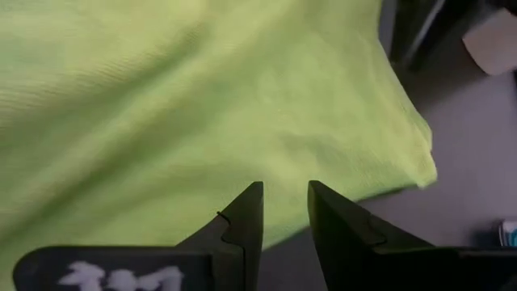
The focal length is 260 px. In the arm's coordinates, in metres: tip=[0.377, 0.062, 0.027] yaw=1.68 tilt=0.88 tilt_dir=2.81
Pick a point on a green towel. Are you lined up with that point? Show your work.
Green towel: pixel (178, 99)
Going straight down, the gripper lands at: (246, 207)
Gap right in the picture: about -0.042 m
Gap up in the picture: about 0.053 m
Picture right, in the arm's axes = (cos(yaw), sin(yaw)) = (cos(1.68), sin(1.68)) = (-0.109, 0.994)
Picture up, in the arm's axes = (-sin(yaw), cos(yaw)) = (-0.994, -0.109)
Move = gap right * picture right + gap up * picture up = -0.042 * (-0.109, 0.994) + 0.053 * (-0.994, -0.109) = (-0.048, -0.048) m
Target = tip + move = (0.377, 0.062) + (-0.048, -0.048) = (0.329, 0.014) m
Distance to move = sqrt((-0.048)^2 + (-0.048)^2) = 0.068 m
Lined up (within 0.02 m)? 0.068 >= 0.02, so no
